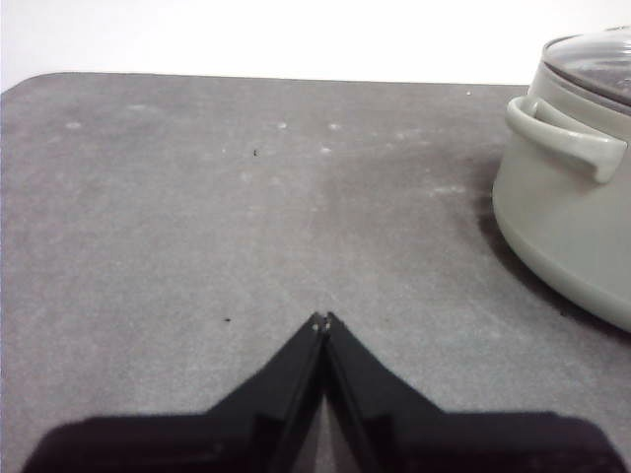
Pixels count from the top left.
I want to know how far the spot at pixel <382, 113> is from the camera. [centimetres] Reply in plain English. The camera is 58.8 cm from the spot at pixel <382, 113>.
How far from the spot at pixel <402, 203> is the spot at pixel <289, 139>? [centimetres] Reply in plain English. Straight line: 17.2 cm.
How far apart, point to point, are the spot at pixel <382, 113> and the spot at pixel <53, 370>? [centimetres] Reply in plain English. That's roughly 47.4 cm.
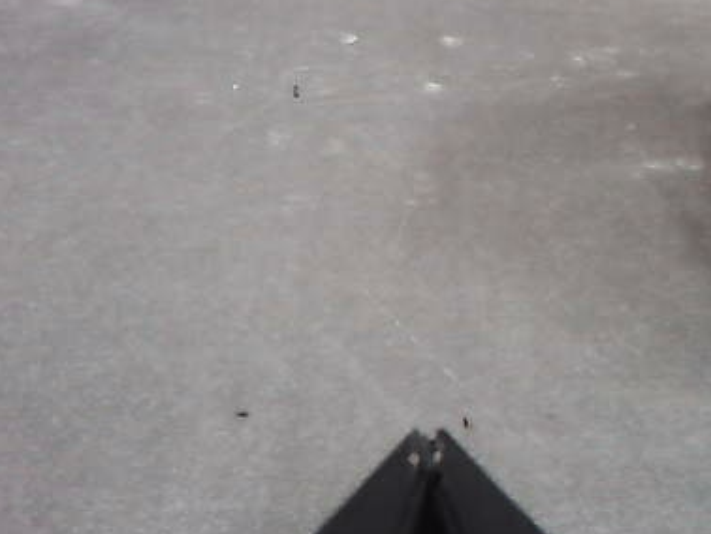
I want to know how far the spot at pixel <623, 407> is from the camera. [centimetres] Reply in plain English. The camera is 27.6 cm from the spot at pixel <623, 407>.
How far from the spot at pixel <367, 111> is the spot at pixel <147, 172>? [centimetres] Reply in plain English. Straight line: 12.1 cm.
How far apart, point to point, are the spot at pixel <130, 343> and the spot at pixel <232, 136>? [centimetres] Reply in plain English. That's roughly 15.5 cm.
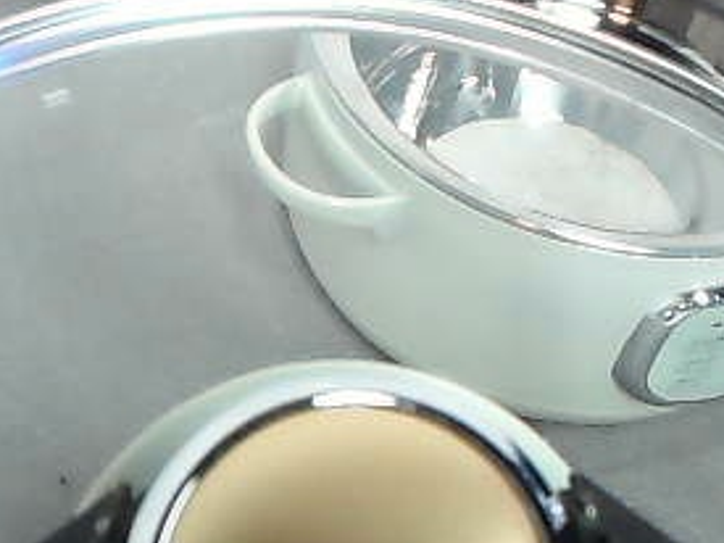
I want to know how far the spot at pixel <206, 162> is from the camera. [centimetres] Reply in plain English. The camera is 56.9 cm from the spot at pixel <206, 162>.
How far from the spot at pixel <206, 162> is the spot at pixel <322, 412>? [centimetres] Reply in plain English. Straight line: 47.2 cm.
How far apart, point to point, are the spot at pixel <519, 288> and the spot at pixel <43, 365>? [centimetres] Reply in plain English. That's roughly 20.7 cm.
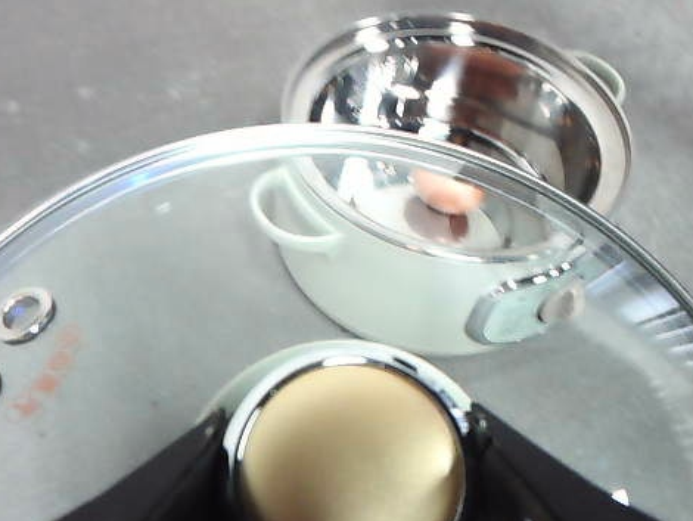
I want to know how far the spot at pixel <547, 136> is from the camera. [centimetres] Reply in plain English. The camera is 52.8 cm from the spot at pixel <547, 136>.
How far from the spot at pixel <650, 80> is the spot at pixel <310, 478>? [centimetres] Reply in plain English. Straight line: 74.0 cm.
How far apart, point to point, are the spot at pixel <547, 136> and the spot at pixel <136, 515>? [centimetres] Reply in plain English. That's roughly 50.7 cm.
